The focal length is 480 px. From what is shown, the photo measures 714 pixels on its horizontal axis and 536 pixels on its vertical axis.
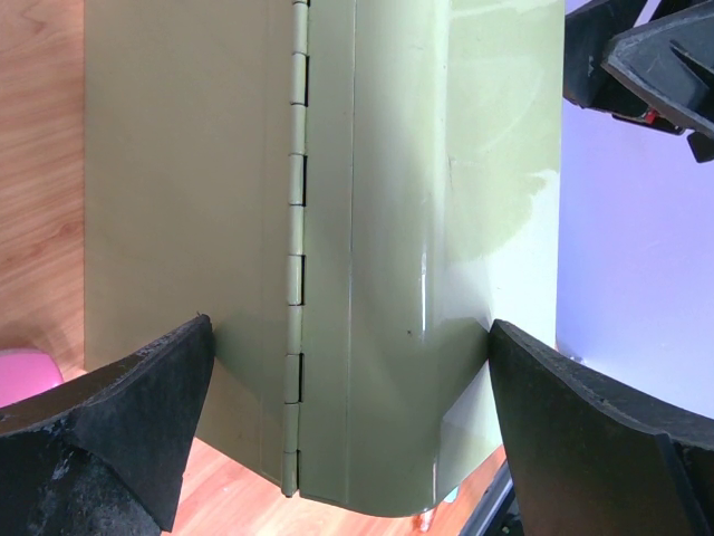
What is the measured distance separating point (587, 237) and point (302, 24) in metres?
0.641

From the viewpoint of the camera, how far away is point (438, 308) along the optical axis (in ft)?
0.386

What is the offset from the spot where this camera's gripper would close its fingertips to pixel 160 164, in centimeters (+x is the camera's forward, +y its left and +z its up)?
(2.5, 6.9, 5.6)

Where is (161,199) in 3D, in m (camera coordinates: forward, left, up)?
(0.173, 0.071, 0.025)

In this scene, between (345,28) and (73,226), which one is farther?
(73,226)

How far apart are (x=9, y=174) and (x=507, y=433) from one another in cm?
23.6

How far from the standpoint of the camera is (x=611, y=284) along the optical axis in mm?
677

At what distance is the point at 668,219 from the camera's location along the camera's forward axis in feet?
1.935

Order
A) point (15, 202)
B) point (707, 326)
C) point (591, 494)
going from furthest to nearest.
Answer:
point (707, 326) > point (15, 202) > point (591, 494)

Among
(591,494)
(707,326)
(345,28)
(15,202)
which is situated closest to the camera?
(591,494)

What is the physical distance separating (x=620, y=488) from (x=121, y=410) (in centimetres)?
8.6

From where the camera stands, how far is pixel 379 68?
0.112 m

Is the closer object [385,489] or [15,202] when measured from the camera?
[385,489]

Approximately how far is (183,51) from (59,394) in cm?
12.1

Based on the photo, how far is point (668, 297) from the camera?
2.086 ft

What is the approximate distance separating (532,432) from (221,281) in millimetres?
94

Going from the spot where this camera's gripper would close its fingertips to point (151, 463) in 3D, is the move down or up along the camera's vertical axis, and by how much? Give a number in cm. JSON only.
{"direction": "down", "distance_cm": 2.3}

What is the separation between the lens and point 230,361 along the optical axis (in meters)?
0.140

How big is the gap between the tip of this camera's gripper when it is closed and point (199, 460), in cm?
19.8

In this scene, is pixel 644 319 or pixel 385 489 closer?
pixel 385 489

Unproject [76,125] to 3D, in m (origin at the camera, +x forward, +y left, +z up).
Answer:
(0.238, 0.140, 0.071)

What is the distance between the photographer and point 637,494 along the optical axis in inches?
2.79

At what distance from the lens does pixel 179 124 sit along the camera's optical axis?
0.535ft

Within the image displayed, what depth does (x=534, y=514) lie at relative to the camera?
10.9cm

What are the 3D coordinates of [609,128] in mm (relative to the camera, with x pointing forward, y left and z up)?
(584, -306, 168)

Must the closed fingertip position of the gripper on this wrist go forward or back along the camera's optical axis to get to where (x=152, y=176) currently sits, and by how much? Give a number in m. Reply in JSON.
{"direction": "forward", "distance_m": 0.030}

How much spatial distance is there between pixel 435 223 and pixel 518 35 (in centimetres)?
8.0
